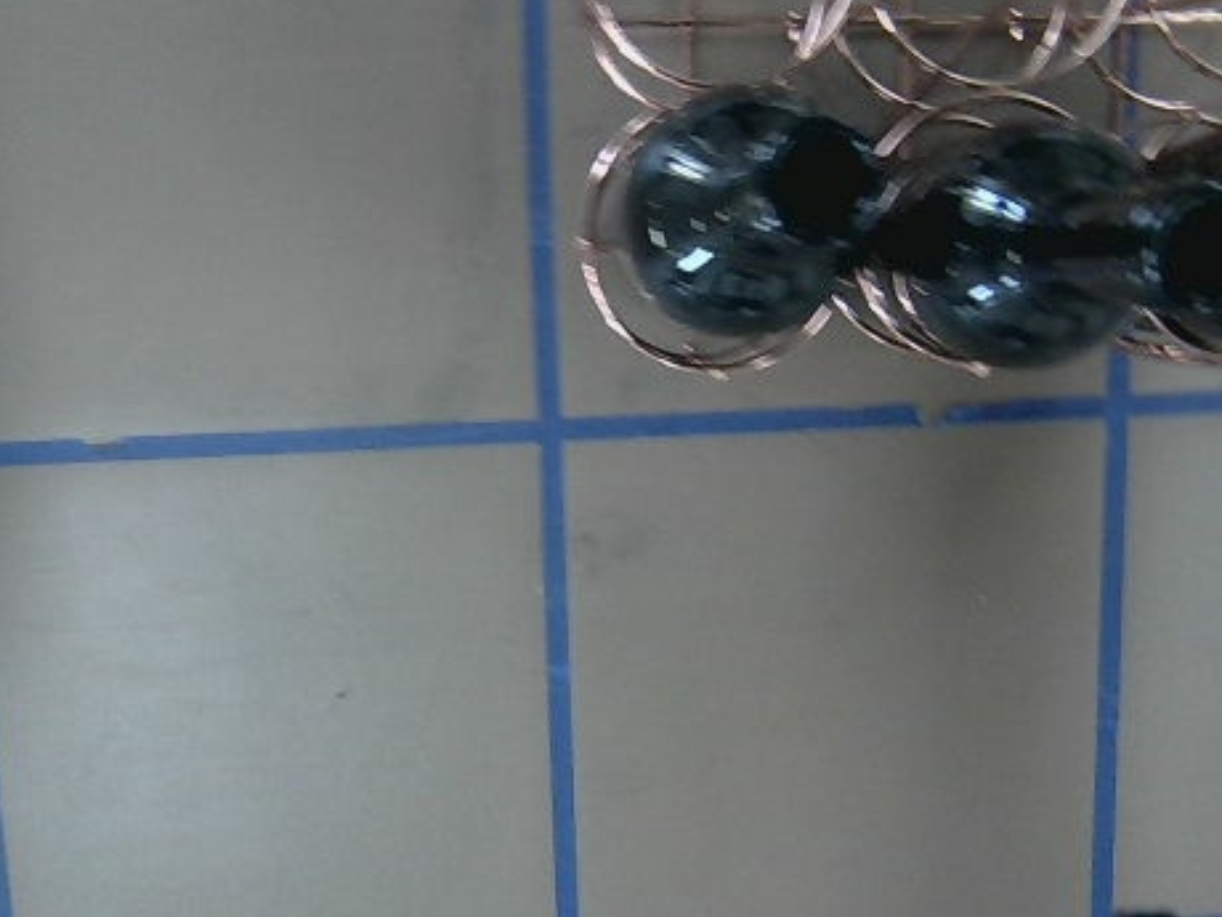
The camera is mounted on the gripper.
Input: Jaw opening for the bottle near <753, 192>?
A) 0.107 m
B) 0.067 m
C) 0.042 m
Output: B
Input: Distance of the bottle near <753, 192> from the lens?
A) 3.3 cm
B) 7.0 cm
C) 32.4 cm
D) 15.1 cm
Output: C
